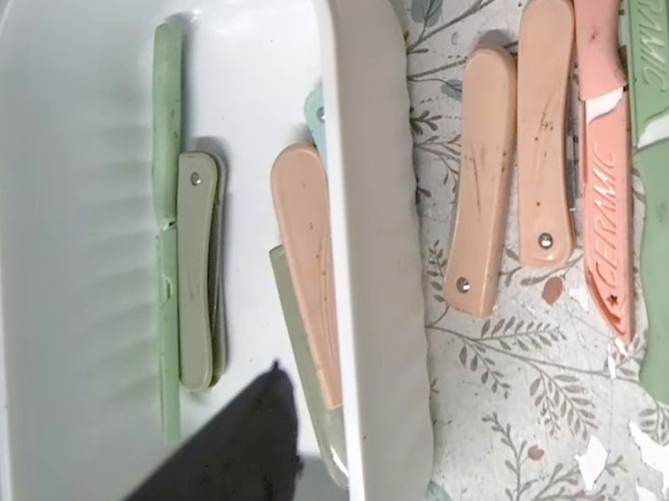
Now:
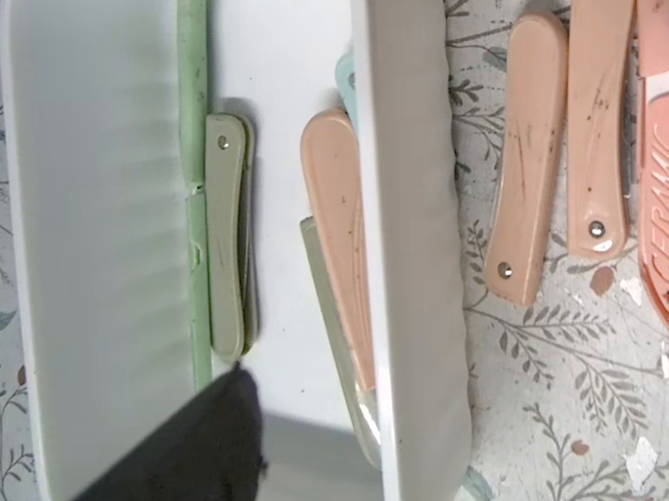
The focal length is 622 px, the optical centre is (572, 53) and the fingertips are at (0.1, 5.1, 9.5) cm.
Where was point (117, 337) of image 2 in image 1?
[86, 375]
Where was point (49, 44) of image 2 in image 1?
[31, 90]
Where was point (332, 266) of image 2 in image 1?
[300, 290]
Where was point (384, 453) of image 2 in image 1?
[350, 466]
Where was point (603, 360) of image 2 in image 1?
[555, 365]
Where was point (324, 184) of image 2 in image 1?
[293, 212]
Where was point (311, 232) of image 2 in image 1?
[280, 259]
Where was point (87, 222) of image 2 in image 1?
[61, 260]
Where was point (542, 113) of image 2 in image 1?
[494, 136]
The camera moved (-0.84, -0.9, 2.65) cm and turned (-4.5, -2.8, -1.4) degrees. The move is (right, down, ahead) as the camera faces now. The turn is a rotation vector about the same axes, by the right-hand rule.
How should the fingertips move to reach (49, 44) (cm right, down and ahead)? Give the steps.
In image 1: (31, 90)
Lens distortion: small
With the camera's turn undone = (31, 90) rotated by (4.5, 2.8, 1.4) degrees = (82, 28)
Shift in x = 82 - 49 = 33 px
Pixels from centre = 82 - 572 = -490 px
Depth = (focal length * move right - pixels from centre * move ahead) / shift = (622 * (-0.84) - (-490) * 2.65) / 33 = (-522.48 - (-1298.5)) / 33 = 776.02 / 33 = 23.5 cm
Right of the camera = (x - centre x) * depth / focal length = (49 - 572) * 23.5 / 622 = -19.8 cm
Down from the camera = (y - centre y) * depth / focal length = (44 - 53) * 23.5 / 622 = -0.3 cm
From the fingertips = (right, down, depth) - fingertips = (-19.8, -0.3, 23.5) - (0.1, 5.1, 9.5) = (-19.9, -5.4, 14.0) cm
Between the fingers? no
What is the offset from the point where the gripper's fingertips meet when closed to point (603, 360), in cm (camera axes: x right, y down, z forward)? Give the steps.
In image 1: (555, 365)
Lens distortion: small
With the camera's turn undone = (555, 365) rotated by (4.5, 2.8, 1.4) degrees = (579, 306)
Shift in y = 306 - 360 = -54 px
Pixels from centre = 306 - 53 = 253 px
Depth = (focal length * move down - pixels from centre * move ahead) / shift = (622 * (-0.9) - 253 * 2.65) / (-54) = (-559.8 - 670.45) / (-54) = -1230.25 / (-54) = 22.8 cm
Right of the camera ~ 1.2 cm
Down from the camera ~ 10.5 cm
From the fingertips = (right, down, depth) - fingertips = (1.2, 10.5, 22.8) - (0.1, 5.1, 9.5) = (1.1, 5.4, 13.3) cm
Between the fingers? no
